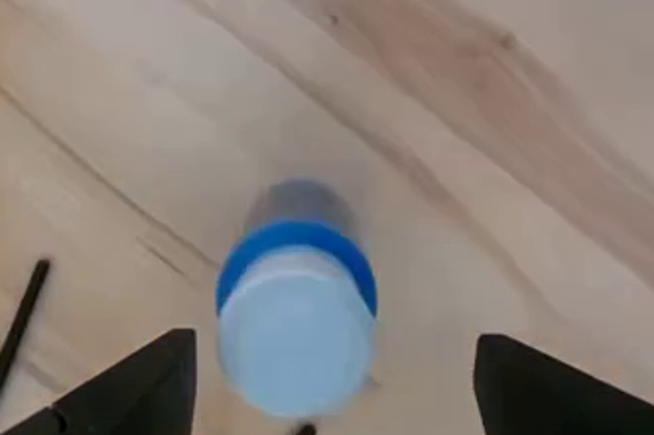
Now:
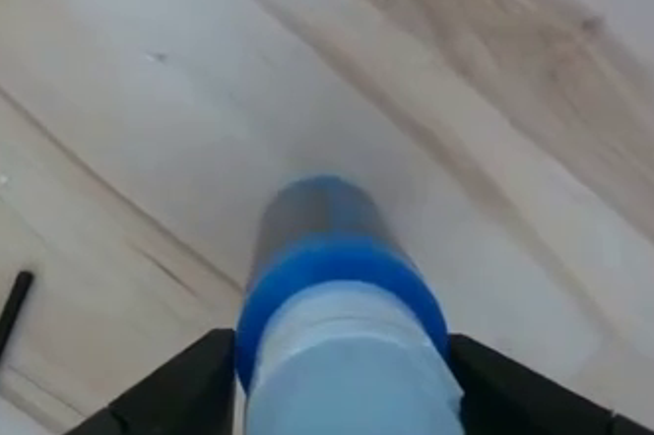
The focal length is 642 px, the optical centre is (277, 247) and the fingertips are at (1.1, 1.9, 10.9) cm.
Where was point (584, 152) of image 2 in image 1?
[509, 148]
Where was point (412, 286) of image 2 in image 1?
[350, 252]
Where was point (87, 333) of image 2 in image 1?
[95, 313]
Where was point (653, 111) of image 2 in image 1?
[563, 111]
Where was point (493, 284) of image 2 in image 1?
[445, 268]
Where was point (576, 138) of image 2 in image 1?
[501, 137]
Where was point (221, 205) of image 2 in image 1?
[211, 205]
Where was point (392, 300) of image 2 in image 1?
[333, 259]
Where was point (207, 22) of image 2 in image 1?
[193, 51]
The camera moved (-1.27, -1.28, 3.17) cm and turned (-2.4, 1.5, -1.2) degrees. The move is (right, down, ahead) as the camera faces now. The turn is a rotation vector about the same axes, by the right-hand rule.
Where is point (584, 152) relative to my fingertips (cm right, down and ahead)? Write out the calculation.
In image 1: (509, 148)
Lens distortion: small
Without the rotation = (509, 148) rotated by (2.4, -1.5, 1.2) degrees = (494, 126)
Disparity in x = 494 - 584 = -90 px
Pixels from centre = 494 - 277 = 217 px
Depth = (focal length × move right - pixels from centre × move ahead) / disparity = (642 × (-1.27) - 217 × 3.17) / (-90) = (-815.34 - 687.89) / (-90) = -1503.23 / (-90) = 16.7 cm
Right of the camera = (x - centre x) × depth / focal length = (584 - 277) × 16.7 / 642 = 8.0 cm
Down from the camera = (y - centre y) × depth / focal length = (152 - 247) × 16.7 / 642 = -2.5 cm
Offset = (right, down, depth) - fingertips = (8.0, -2.5, 16.7) - (1.1, 1.9, 10.9) = (6.9, -4.4, 5.8) cm
Is that point where the fingertips would close? no
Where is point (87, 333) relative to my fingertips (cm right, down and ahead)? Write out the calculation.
In image 1: (95, 313)
Lens distortion: small
Without the rotation = (95, 313) rotated by (2.4, -1.5, 1.2) degrees = (76, 282)
Disparity in y = 282 - 333 = -51 px
Pixels from centre = 282 - 247 = 35 px
Depth = (focal length × move down - pixels from centre × move ahead) / disparity = (642 × (-1.28) - 35 × 3.17) / (-51) = (-821.76 - 110.95) / (-51) = -932.71 / (-51) = 18.3 cm
Right of the camera = (x - centre x) × depth / focal length = (87 - 277) × 18.3 / 642 = -5.4 cm
Down from the camera = (y - centre y) × depth / focal length = (333 - 247) × 18.3 / 642 = 2.5 cm
Offset = (right, down, depth) - fingertips = (-5.4, 2.5, 18.3) - (1.1, 1.9, 10.9) = (-6.5, 0.6, 7.4) cm
Is that point where the fingertips would close? no
